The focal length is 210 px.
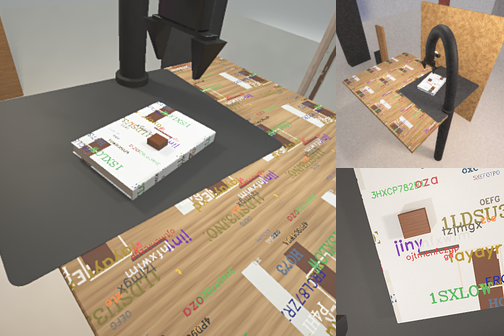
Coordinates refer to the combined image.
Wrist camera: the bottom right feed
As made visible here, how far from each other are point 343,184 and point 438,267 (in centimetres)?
14.9

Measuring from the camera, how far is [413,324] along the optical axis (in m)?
0.294

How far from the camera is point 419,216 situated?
0.217 metres

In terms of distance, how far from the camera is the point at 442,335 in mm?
296

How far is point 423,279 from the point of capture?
0.250 m

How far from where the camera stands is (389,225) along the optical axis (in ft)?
0.774

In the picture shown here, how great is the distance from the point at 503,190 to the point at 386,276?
162 millimetres

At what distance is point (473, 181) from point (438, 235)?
6.8cm

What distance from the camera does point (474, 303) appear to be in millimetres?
253

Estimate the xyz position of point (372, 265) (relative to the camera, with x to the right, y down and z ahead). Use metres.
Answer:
(-0.063, 0.018, 0.275)

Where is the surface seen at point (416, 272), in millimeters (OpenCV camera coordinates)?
(-5, 24, 248)

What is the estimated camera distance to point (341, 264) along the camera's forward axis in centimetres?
27.8

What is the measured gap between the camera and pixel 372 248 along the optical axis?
0.269 m

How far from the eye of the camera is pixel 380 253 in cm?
24.5

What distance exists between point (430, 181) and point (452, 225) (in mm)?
52

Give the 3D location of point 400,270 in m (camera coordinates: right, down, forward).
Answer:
(-0.023, 0.022, 0.249)
